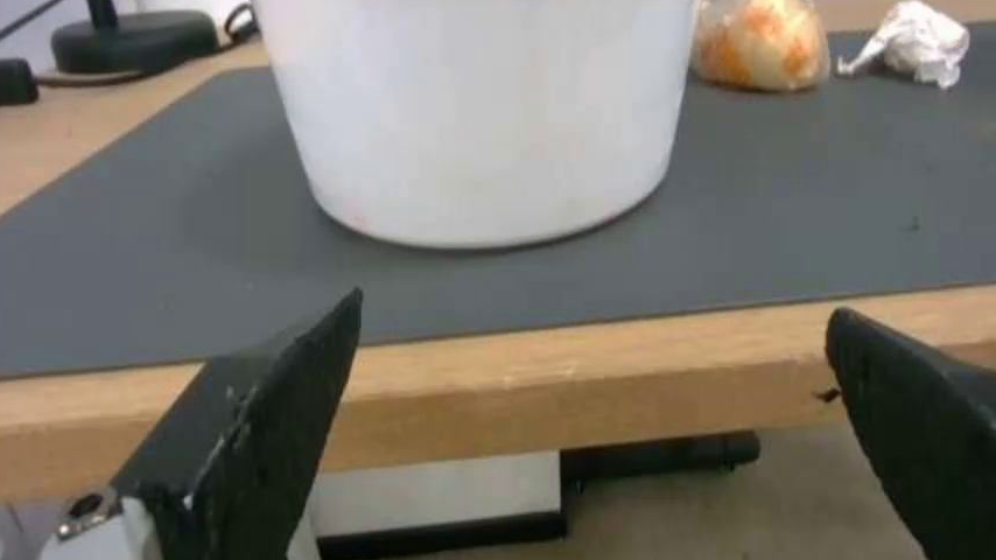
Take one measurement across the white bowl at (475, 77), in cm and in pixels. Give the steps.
Actual size ≈ 17.5 cm
Endpoints: (277, 82), (684, 73)
Size in pixels = √((684 − 277)² + (82 − 73)²) = 407 px
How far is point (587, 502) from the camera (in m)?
1.21
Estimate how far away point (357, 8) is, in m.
0.20
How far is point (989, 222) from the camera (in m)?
0.25
